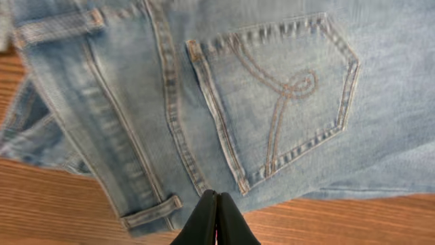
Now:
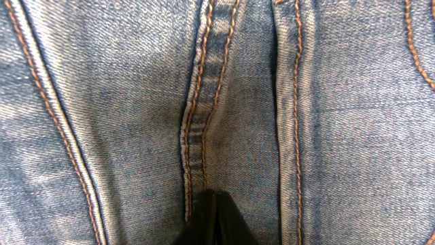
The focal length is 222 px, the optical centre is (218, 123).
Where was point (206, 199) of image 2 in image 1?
on the gripper
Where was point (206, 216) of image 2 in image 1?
on the gripper
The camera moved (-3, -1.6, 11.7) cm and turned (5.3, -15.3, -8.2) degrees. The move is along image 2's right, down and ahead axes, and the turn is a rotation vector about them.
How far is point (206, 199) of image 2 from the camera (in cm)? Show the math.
Same point in image 1: it moves with the camera, so can't triangulate
Depth ≈ 8.2 cm
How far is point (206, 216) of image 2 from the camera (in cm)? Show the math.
Same point in image 1: it moves with the camera, so can't triangulate
Depth ≈ 7.0 cm
